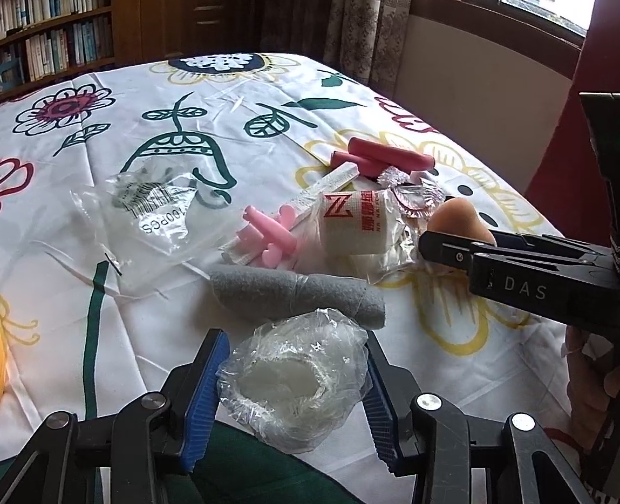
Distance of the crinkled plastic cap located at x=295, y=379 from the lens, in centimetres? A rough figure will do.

9 cm

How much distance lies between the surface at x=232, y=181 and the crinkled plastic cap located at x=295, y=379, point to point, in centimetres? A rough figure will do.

18 cm

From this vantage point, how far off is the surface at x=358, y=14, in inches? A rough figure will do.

43 in

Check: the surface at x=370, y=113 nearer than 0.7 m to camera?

Yes

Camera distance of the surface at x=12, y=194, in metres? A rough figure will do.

0.19 m

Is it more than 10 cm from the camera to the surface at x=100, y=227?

Yes

